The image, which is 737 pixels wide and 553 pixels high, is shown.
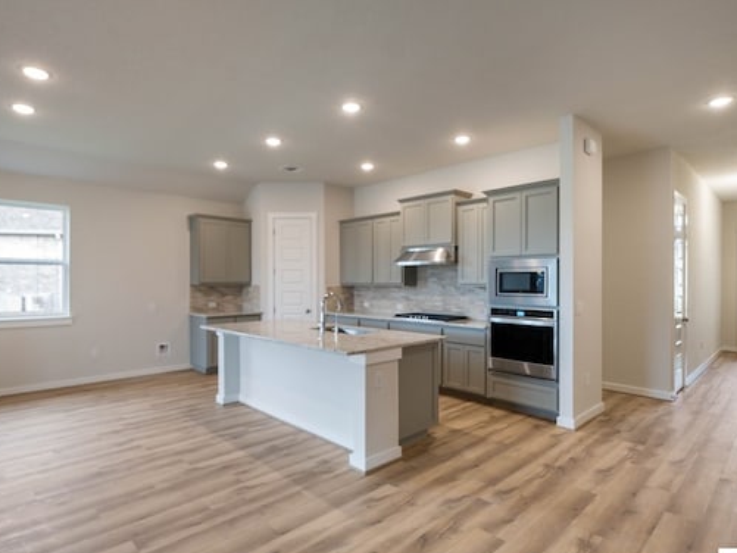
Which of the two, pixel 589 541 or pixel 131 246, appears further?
pixel 131 246

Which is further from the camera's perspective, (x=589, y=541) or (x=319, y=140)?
(x=319, y=140)

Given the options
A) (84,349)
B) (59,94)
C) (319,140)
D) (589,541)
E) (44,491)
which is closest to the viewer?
(589,541)

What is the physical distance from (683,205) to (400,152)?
3.62m

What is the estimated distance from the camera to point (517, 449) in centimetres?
345

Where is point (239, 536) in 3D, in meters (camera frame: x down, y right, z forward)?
(1.40, -0.69, 2.34)

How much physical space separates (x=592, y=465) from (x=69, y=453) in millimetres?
4001

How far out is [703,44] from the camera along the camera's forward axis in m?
2.66

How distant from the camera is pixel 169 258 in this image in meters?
6.60

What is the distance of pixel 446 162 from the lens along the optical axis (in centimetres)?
559

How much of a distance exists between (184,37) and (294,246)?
4.16 m

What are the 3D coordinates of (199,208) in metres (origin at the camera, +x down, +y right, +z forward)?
(-1.07, -2.64, 6.85)

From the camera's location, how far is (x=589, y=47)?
2.71 meters

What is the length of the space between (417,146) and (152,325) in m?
4.57

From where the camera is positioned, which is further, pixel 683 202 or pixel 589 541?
pixel 683 202

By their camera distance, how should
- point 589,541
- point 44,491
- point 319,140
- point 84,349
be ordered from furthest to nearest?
1. point 84,349
2. point 319,140
3. point 44,491
4. point 589,541

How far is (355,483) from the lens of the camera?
9.60 feet

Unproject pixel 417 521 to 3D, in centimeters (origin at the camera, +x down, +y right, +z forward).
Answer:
(139, 28, 245)

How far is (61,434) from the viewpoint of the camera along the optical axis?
3.88 metres

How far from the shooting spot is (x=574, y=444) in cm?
353

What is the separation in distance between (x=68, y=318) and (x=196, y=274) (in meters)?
1.69

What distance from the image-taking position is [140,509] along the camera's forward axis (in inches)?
103

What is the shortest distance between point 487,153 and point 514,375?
261 centimetres
